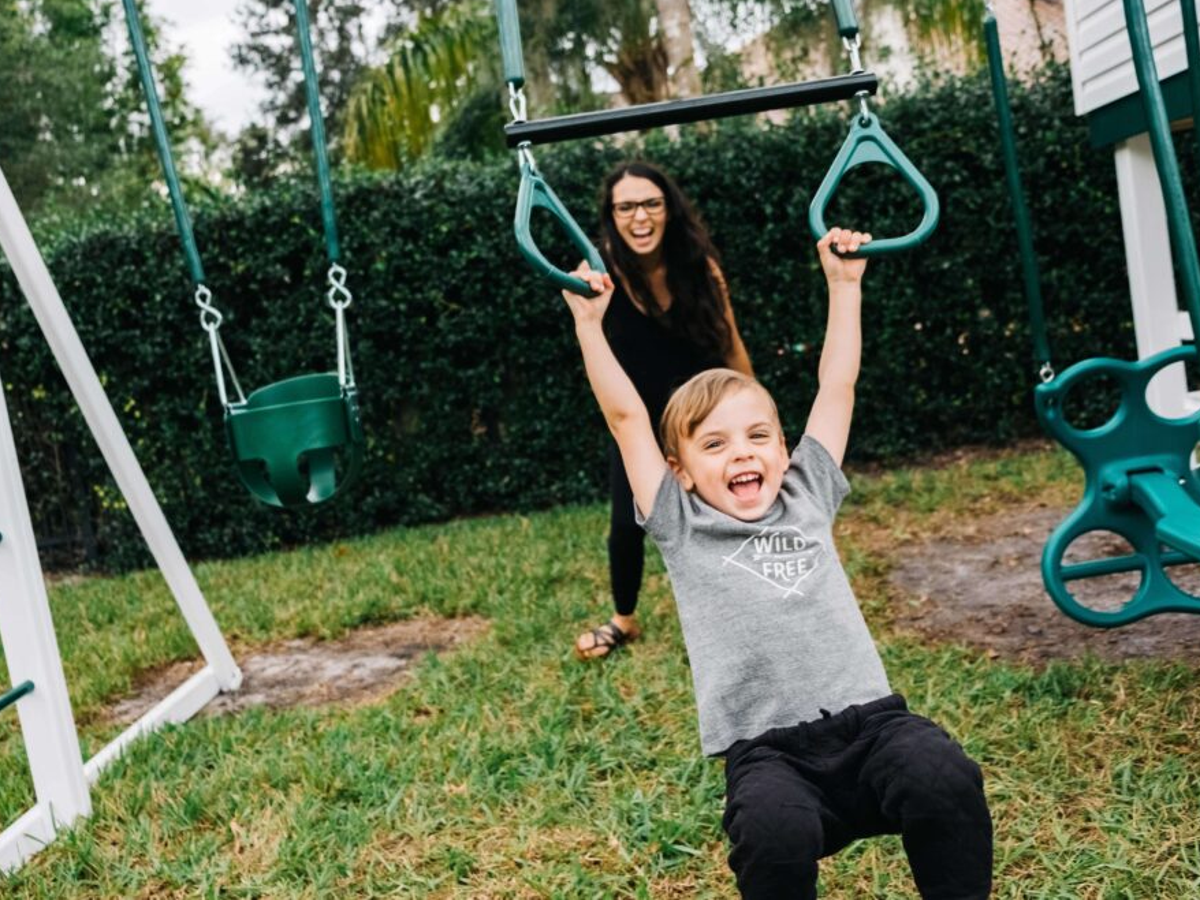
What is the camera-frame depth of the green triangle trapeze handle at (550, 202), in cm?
205.1
